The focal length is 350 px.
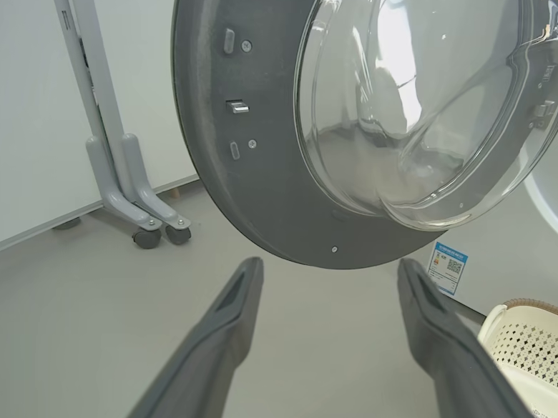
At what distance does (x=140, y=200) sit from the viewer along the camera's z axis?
99.0 centimetres

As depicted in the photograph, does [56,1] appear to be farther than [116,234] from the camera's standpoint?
No

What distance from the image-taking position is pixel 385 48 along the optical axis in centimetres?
27.5

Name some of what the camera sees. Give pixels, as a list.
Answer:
- door (415, 96)

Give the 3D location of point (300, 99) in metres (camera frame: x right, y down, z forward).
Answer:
(0.019, -0.090, 0.294)

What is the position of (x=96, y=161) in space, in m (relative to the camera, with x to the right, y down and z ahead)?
(-0.442, -0.114, 0.924)

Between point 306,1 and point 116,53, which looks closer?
point 306,1

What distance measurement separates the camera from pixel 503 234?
1.807 feet

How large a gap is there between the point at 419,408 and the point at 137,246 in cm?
75.9

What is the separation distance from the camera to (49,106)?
0.820m

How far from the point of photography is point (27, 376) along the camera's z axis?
2.129ft

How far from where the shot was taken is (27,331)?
0.736 meters

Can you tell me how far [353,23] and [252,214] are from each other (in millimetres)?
183

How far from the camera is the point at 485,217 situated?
0.562 metres

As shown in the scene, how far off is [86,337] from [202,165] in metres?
0.583

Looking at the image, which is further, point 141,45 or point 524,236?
point 141,45

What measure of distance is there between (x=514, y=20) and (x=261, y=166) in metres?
0.260

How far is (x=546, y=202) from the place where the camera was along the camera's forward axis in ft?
1.619
